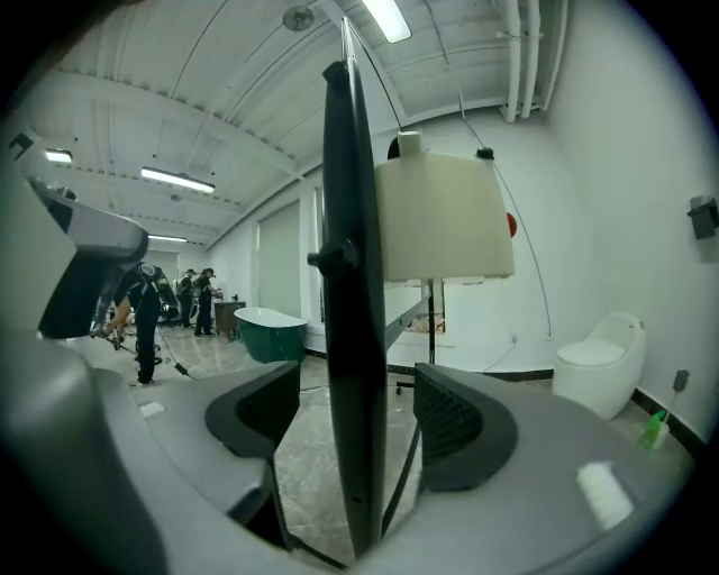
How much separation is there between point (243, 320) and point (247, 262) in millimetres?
1693

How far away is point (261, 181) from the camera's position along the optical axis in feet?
7.842

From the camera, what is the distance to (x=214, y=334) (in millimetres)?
3074

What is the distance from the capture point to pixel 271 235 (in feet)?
9.499

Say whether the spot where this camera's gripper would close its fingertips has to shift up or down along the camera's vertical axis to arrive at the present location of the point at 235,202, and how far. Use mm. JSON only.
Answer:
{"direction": "up", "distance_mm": 1703}

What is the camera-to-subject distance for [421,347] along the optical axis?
1400 millimetres

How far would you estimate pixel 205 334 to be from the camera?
2924 mm

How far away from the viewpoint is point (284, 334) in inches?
68.66

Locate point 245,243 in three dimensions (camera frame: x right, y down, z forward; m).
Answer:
(-2.371, -0.850, 3.163)

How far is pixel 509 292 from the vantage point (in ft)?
3.479

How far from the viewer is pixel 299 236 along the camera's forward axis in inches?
91.66

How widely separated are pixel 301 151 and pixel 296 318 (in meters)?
2.306

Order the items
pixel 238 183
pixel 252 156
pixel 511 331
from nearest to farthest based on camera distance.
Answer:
pixel 511 331 → pixel 252 156 → pixel 238 183

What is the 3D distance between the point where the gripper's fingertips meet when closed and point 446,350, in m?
1.497

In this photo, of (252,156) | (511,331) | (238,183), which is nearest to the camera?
(511,331)

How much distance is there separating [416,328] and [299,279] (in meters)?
1.753

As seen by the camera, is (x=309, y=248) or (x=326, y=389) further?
(x=309, y=248)

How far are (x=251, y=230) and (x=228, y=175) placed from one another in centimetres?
121.4

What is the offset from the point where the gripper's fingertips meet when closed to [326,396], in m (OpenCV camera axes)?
(-0.239, 0.846, 1.075)

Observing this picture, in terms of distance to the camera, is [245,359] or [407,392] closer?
[407,392]

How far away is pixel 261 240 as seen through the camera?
3096 millimetres

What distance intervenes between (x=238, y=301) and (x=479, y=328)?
13.512ft

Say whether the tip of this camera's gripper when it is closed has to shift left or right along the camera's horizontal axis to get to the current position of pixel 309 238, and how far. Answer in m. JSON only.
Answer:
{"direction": "left", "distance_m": 0.653}

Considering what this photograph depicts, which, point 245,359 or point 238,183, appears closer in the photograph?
point 245,359

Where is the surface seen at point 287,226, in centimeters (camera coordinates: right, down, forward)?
(-117.9, -95.4, 264.0)

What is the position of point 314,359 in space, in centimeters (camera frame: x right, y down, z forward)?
(-54.0, 95.2, 196.3)

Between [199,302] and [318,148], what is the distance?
152.23 inches
